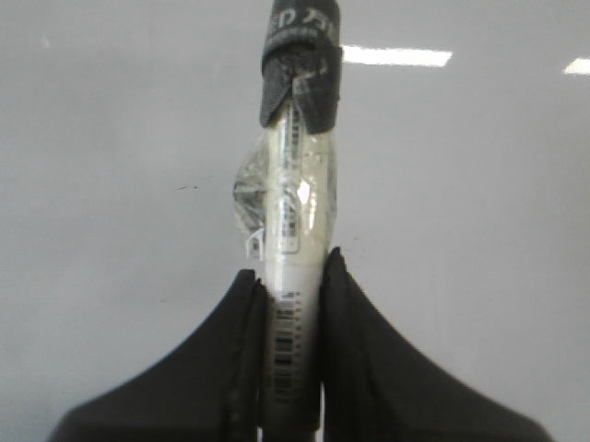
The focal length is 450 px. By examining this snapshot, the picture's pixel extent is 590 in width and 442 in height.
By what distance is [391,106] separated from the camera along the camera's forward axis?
0.217m

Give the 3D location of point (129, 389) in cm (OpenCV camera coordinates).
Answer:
(-2.3, 2.5, 6.2)

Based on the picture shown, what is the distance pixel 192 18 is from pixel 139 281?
0.128m

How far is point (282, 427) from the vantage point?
0.338 ft

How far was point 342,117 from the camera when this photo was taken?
0.216 metres

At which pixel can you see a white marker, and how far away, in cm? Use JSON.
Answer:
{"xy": [295, 230], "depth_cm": 10.8}

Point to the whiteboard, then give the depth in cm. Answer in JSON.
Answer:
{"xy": [479, 202], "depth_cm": 23.4}

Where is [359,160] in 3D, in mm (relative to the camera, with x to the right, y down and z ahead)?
(31, -21, 223)

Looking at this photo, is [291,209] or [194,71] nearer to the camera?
[291,209]

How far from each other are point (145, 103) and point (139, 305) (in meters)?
0.101

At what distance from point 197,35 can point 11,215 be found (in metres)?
0.121

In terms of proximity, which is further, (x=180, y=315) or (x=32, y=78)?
(x=180, y=315)

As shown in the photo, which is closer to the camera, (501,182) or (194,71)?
(194,71)

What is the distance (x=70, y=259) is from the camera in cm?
22.3

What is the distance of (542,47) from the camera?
21.6 centimetres

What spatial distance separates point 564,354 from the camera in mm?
263

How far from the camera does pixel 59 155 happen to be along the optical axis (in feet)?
0.688

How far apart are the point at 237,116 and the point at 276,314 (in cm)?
12.8

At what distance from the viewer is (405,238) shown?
236 mm
